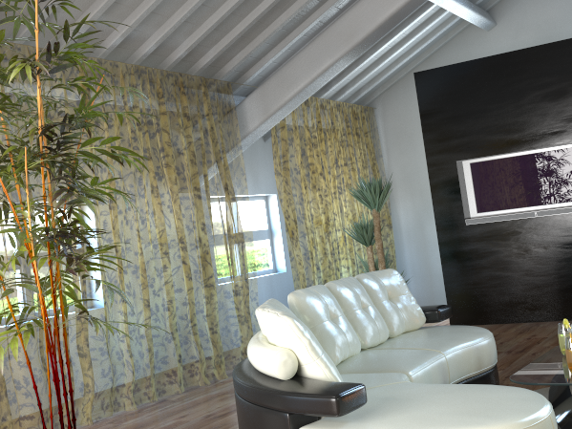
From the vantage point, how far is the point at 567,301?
8.25 metres

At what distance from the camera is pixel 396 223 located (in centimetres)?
1077

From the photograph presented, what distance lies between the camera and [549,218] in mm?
8287

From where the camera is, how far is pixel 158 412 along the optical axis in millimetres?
5857

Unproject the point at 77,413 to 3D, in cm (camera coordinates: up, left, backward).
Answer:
(-213, 224, -905)

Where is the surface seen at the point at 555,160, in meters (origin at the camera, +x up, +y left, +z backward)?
(0.52, -2.51, -8.19)

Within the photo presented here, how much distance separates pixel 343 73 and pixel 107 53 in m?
3.81

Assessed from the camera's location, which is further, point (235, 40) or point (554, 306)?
point (554, 306)

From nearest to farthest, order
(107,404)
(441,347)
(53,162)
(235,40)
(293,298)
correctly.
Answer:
(53,162), (293,298), (441,347), (235,40), (107,404)

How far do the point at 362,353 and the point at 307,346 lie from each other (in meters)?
1.32

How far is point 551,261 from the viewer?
8.30m

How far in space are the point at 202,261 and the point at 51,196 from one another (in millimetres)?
9424

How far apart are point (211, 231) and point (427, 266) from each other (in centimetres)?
301

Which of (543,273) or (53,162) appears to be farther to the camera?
(543,273)

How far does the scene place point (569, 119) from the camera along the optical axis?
8156mm

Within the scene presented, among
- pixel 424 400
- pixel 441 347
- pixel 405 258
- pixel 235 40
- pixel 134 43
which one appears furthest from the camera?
pixel 405 258

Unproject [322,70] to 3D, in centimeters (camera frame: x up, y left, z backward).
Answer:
(129, -32, -756)

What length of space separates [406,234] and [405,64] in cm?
209

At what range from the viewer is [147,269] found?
1048 cm

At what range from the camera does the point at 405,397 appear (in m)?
3.57

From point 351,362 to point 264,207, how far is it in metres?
5.68

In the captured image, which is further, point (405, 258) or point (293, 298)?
point (405, 258)

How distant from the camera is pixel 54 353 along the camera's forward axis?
12.4 ft
